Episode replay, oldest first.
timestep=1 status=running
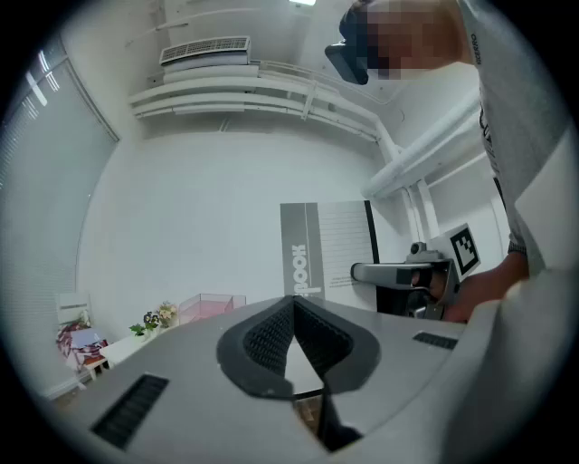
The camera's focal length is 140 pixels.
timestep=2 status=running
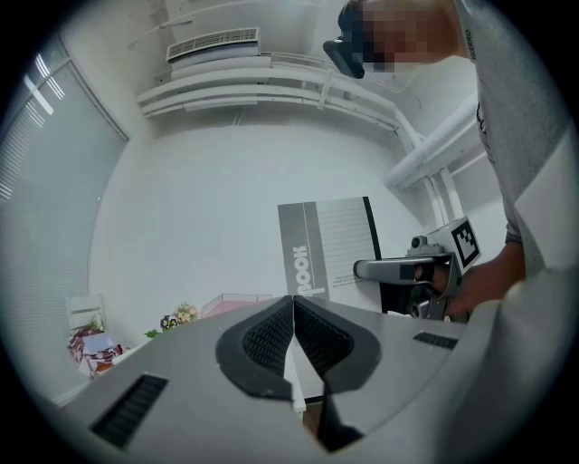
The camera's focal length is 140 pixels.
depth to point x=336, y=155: 125 cm
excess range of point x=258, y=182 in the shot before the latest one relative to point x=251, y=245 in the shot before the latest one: 16 cm
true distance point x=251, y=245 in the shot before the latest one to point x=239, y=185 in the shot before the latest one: 53 cm
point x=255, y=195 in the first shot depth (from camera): 112 cm
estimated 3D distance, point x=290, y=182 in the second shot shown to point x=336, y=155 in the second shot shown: 61 cm
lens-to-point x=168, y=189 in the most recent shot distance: 94 cm
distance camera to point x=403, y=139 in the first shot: 112 cm
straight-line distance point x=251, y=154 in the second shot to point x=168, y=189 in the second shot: 81 cm
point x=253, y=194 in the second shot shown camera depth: 102 cm
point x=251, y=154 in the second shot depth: 113 cm
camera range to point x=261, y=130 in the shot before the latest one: 136 cm
